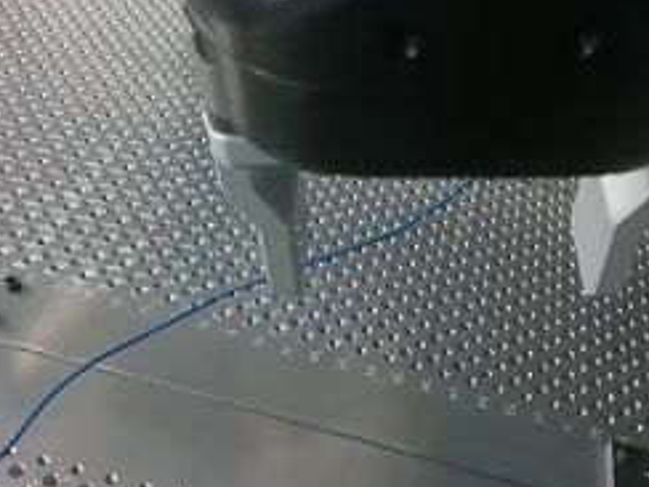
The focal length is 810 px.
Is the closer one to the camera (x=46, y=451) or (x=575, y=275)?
(x=46, y=451)

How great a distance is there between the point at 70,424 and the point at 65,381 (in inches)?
1.22

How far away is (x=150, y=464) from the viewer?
480 mm

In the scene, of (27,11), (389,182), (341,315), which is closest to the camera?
(341,315)

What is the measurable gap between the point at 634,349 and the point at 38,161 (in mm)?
486

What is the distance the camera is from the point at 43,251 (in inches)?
23.14

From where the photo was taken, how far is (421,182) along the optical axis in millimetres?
711

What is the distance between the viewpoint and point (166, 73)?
0.772m

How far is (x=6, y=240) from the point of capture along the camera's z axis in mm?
590

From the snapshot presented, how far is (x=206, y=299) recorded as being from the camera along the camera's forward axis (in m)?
0.579

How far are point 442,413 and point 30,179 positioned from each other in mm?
360

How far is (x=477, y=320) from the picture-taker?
60.2 cm

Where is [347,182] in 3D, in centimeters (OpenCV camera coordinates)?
(2.0, -5.3, 69.5)

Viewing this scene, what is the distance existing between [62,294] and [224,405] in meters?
0.141

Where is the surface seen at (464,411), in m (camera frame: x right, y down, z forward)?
(0.094, 0.113, 0.540)

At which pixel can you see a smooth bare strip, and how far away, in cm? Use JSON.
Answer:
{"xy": [208, 416], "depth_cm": 50.8}

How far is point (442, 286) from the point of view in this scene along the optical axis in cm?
62.3

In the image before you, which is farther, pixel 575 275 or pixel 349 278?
pixel 575 275
